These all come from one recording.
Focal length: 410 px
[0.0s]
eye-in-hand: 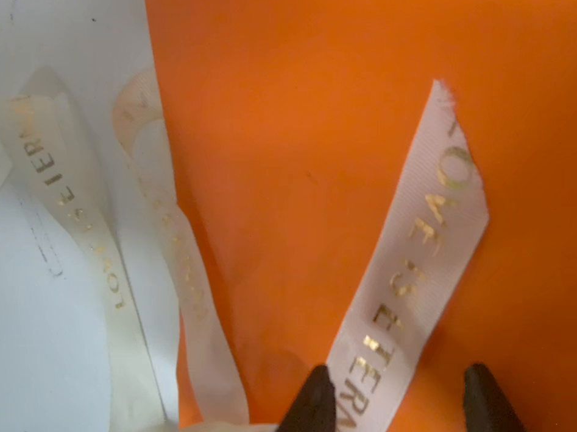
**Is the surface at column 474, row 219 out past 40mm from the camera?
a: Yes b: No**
a: Yes

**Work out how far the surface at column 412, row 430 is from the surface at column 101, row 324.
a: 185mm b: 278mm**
a: 185mm

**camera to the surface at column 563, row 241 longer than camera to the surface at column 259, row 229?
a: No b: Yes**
a: No

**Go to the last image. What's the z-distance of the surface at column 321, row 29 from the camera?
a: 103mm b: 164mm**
a: 103mm

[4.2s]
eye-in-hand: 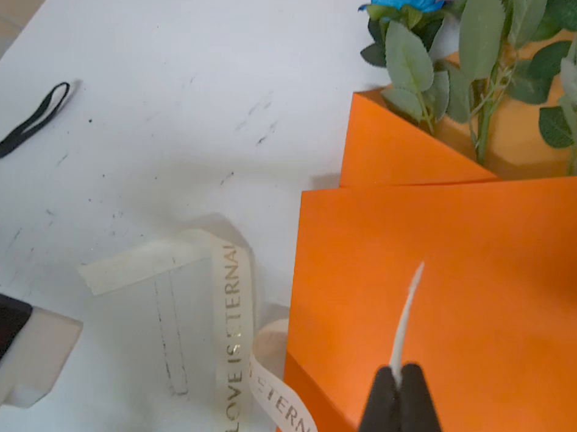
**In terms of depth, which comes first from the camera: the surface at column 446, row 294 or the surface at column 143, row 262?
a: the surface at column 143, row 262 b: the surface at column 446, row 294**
b: the surface at column 446, row 294

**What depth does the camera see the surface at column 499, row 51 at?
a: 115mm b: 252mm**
b: 252mm

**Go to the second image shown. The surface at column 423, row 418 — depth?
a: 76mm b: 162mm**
a: 76mm

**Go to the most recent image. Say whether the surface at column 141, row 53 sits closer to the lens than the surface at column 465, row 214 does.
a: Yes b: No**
b: No

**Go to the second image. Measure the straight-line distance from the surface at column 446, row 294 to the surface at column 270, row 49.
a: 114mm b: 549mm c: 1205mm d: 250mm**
d: 250mm

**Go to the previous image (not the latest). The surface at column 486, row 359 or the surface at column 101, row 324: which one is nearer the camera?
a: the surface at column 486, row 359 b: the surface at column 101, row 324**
a: the surface at column 486, row 359

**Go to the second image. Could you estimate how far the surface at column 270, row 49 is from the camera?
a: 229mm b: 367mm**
b: 367mm

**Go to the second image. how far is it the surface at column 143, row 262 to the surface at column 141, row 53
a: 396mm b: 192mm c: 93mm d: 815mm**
b: 192mm

